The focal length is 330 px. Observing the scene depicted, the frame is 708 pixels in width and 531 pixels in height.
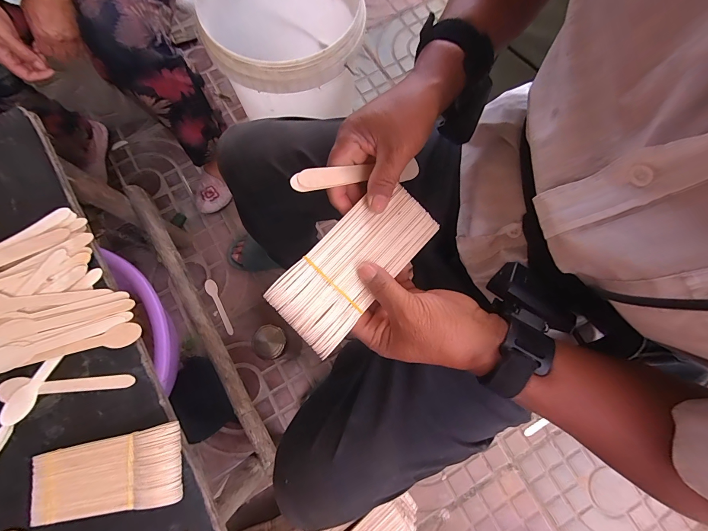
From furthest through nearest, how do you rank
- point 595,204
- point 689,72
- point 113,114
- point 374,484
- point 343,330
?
1. point 113,114
2. point 374,484
3. point 343,330
4. point 595,204
5. point 689,72

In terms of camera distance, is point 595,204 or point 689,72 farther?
point 595,204

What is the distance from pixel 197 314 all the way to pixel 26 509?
12.91 inches

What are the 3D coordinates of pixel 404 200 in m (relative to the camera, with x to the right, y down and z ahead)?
(0.046, -0.060, 0.301)

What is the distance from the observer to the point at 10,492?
376 mm

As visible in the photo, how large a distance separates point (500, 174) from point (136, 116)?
1.11 metres

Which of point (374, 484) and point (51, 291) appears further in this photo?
point (51, 291)

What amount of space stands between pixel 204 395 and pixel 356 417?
0.60 meters

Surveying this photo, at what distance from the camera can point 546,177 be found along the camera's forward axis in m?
0.24

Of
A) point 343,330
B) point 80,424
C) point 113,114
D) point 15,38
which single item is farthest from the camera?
point 113,114

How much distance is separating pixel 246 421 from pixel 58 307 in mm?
340

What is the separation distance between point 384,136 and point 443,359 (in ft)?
0.61

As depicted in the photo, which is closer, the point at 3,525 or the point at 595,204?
the point at 595,204

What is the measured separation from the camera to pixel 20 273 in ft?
1.38

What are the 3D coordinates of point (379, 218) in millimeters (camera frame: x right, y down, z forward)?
(23, -42, 295)

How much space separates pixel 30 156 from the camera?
0.48 metres

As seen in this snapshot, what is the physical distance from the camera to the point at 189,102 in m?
0.66

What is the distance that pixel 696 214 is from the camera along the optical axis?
0.557 feet

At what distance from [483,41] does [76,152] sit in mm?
1024

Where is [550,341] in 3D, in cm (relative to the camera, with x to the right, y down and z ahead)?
(14.9, 5.7, 24.8)

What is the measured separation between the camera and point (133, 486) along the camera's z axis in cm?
35.3

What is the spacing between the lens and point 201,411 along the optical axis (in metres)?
0.78

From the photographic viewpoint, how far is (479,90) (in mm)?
320
